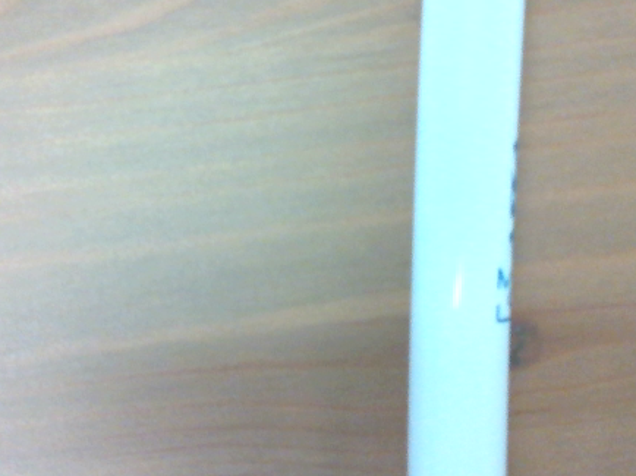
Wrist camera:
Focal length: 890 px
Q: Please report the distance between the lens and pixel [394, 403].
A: 5.8 inches
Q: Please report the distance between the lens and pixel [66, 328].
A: 5.7 inches
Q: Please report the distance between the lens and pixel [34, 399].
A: 5.7 inches
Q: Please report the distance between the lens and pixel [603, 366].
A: 5.8 inches
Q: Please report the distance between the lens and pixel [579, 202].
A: 5.7 inches
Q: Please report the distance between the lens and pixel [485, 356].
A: 5.3 inches
